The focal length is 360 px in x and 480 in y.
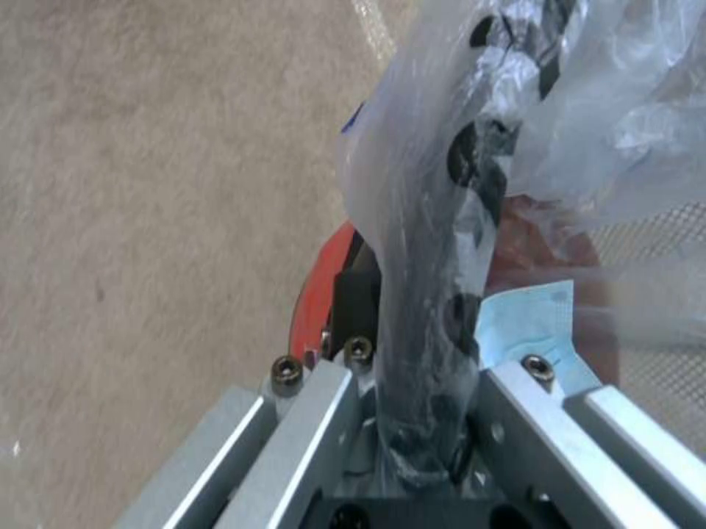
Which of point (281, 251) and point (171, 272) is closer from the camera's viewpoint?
point (171, 272)

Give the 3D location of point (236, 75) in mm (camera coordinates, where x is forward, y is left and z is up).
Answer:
(465, 153, 183)

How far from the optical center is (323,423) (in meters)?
0.076

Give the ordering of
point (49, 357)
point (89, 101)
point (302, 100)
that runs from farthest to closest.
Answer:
1. point (302, 100)
2. point (89, 101)
3. point (49, 357)

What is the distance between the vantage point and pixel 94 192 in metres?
0.387

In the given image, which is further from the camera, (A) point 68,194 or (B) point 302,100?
(B) point 302,100

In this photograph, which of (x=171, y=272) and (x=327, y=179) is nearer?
(x=171, y=272)

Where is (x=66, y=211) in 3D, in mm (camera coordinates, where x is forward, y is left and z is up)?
(375, 305, 40)

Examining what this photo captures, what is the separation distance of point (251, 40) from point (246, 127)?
0.098 meters

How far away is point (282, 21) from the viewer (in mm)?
501

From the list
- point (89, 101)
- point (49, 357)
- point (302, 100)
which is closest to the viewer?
point (49, 357)

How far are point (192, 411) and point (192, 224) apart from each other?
0.158m

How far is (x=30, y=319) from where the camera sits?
1.146ft

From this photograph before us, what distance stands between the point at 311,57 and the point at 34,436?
1.491 ft

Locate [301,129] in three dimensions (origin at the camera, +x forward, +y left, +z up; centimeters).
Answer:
(48.3, 7.0, 13.4)

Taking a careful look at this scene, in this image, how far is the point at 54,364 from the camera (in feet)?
1.145

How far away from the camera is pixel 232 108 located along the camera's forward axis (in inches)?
17.95

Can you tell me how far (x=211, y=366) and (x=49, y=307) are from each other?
0.535 feet

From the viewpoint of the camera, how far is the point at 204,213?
42.2cm

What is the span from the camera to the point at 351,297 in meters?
0.120

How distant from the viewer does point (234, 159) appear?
0.445 m

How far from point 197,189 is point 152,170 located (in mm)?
51

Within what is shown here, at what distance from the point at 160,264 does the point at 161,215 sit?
0.043 meters
